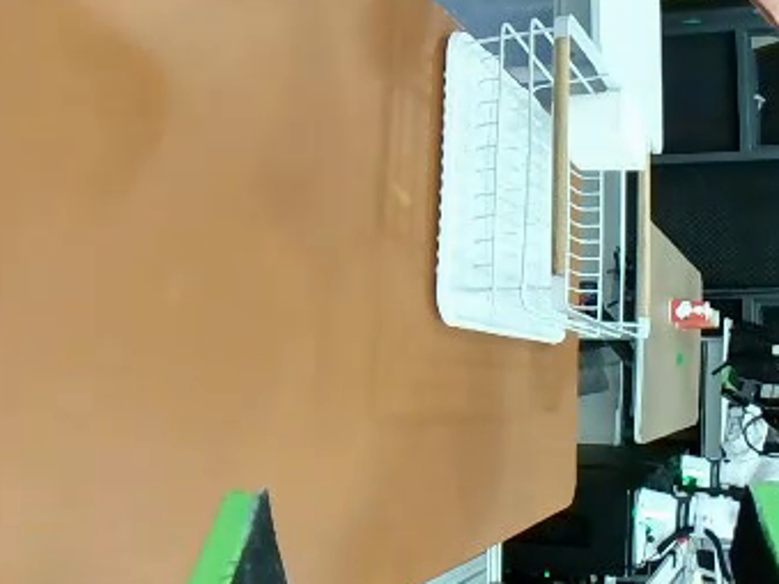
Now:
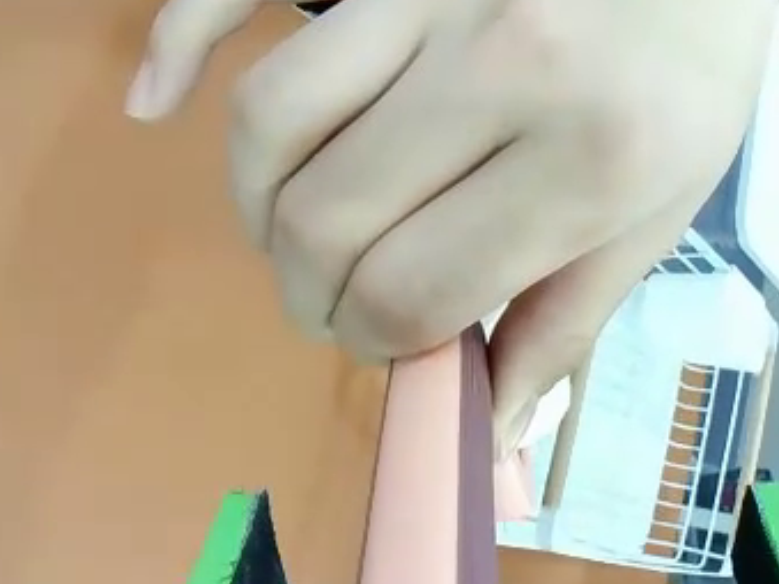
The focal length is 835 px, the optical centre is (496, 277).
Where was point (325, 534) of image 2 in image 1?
[386, 330]
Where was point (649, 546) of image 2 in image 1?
[568, 326]
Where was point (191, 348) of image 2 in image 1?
[294, 182]
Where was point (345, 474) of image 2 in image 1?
[391, 278]
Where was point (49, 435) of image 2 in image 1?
[220, 268]
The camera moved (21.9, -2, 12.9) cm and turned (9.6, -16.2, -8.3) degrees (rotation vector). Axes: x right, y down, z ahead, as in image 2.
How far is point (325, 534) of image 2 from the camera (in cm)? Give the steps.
Match in image 1: (386, 330)
Lens distortion: too large to triangulate
Estimated depth ≈ 58.5 cm
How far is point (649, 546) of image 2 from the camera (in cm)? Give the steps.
Match in image 1: (568, 326)
Lens distortion: too large to triangulate
Estimated depth ≈ 100.6 cm
